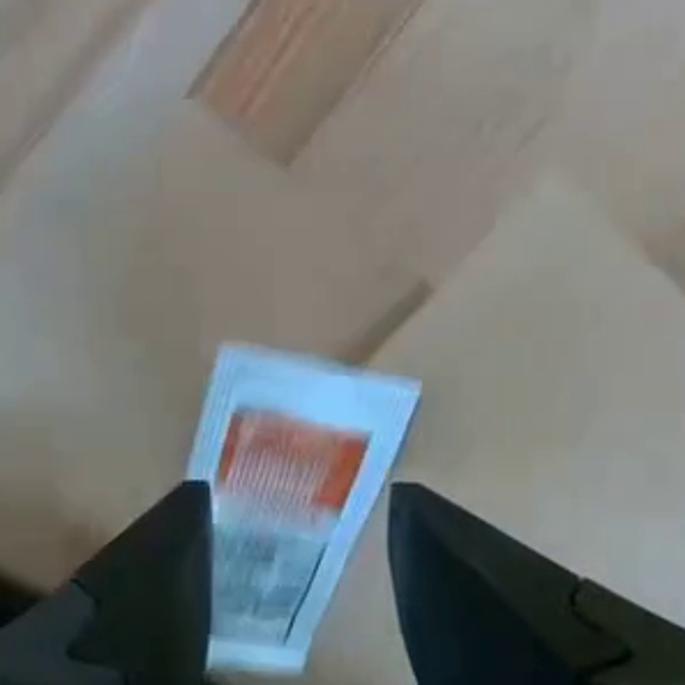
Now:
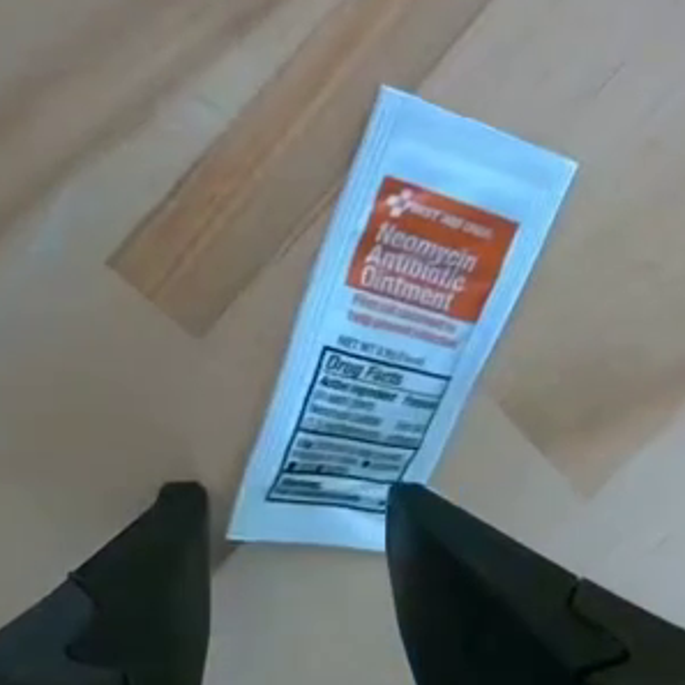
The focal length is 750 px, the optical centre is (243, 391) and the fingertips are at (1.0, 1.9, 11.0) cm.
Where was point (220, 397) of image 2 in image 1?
[318, 226]
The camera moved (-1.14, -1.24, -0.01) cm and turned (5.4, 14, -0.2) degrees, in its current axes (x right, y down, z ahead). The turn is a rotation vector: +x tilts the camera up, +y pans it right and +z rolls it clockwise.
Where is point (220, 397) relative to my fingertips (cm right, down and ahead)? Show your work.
Match in image 1: (318, 226)
Lens distortion: small
Corrected for the turn = (318, 226) rotated by (-5.4, -14, 0.2) degrees = (134, 298)
Parallax in y = 298 - 397 = -99 px
Pixels from centre = 298 - 391 = -93 px
Depth = (focal length * move down - pixels from centre * move ahead) / parallax = (750 * (-1.24) - (-93) * (-0.01)) / (-99) = (-930 - 0.93) / (-99) = -930.93 / (-99) = 9.4 cm
Right of the camera = (x - centre x) * depth / focal length = (220 - 243) * 9.4 / 750 = -0.3 cm
Down from the camera = (y - centre y) * depth / focal length = (397 - 391) * 9.4 / 750 = 0.1 cm
From the fingertips = (right, down, depth) - fingertips = (-0.3, 0.1, 9.4) - (1.0, 1.9, 11.0) = (-1.3, -1.8, -1.6) cm
Between the fingers? no
